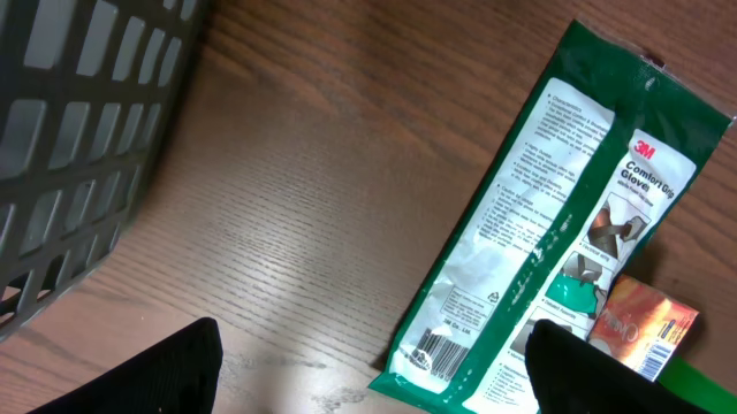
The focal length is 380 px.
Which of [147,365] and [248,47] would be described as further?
[248,47]

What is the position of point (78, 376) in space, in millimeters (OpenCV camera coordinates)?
(-226, 131, 286)

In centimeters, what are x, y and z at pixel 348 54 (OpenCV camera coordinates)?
(-1.5, -10.1, 24.6)

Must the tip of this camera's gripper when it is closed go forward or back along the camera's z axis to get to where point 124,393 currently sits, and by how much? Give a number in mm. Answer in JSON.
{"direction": "back", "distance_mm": 33}

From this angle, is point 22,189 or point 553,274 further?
point 553,274

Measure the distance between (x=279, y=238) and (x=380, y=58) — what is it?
144 millimetres

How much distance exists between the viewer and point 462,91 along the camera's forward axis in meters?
0.25

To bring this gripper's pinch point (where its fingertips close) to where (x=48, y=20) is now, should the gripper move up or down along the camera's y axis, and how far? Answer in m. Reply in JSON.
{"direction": "up", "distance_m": 0.088}

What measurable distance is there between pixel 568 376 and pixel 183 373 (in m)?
0.08

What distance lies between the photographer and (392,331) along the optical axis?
0.947 feet

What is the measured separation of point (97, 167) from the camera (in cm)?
16.3

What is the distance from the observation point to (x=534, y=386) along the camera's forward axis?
0.302 feet

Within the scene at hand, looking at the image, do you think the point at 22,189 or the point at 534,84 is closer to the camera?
the point at 22,189

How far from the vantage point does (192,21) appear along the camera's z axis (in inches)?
7.94

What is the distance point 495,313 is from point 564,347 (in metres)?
0.21

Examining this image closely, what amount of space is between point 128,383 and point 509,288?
25.2 cm

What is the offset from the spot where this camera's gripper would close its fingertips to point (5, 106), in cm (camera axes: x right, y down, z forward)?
(-10.1, -6.2, 0.8)

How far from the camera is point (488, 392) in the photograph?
0.28 m

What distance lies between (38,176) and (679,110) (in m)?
0.36

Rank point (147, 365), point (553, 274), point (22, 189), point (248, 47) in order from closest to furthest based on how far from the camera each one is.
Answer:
point (147, 365) → point (22, 189) → point (248, 47) → point (553, 274)

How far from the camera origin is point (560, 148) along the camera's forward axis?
0.25m

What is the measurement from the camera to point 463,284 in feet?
0.89

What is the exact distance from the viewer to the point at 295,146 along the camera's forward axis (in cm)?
25.7

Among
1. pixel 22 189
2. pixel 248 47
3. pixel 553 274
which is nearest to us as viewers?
pixel 22 189

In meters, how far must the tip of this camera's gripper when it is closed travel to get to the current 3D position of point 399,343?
0.20

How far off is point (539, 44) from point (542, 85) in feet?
0.09

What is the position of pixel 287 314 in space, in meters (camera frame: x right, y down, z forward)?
(-0.063, 0.081, 0.283)
